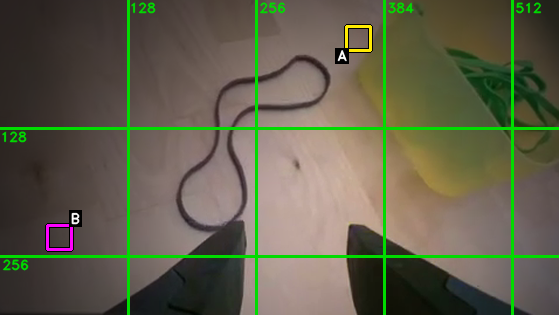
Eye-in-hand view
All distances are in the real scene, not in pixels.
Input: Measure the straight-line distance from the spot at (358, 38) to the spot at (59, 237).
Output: 23.5 centimeters.
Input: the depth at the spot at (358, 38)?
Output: 28.8 centimeters.
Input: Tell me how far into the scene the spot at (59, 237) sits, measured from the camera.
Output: 16.1 centimeters.
